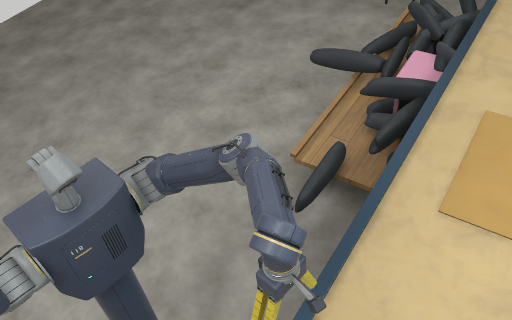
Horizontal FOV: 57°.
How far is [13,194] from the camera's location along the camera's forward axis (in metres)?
3.23

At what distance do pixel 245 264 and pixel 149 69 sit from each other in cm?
220.1

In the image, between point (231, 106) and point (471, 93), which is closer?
point (471, 93)

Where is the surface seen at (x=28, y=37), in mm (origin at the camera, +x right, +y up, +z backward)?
(-2278, 1227, -4742)

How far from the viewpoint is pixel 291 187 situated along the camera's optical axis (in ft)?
10.04

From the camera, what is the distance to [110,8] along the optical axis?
502.9cm

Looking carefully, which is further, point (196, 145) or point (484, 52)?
point (196, 145)

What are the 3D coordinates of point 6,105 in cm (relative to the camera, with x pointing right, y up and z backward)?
(-208.8, 45.6, -396.3)

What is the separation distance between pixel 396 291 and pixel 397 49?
228.2 cm

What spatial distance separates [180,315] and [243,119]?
158.5 centimetres

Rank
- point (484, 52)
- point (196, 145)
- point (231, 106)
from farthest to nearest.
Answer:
point (231, 106)
point (196, 145)
point (484, 52)

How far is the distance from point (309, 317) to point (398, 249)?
411mm

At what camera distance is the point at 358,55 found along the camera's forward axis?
3.36m

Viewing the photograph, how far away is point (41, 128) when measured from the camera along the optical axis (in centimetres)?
370.8

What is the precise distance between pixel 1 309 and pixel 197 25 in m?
3.86

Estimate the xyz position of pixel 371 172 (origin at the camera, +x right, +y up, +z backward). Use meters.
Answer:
(0.702, -0.076, -2.879)

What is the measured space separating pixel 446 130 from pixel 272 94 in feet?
6.18

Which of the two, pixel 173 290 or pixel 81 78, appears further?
pixel 81 78

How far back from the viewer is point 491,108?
2126 millimetres

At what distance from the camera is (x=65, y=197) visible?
122.9cm

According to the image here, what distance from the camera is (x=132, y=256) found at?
1.46 meters

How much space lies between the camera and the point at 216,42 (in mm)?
4373

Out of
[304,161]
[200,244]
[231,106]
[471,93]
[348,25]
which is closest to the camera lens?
[471,93]
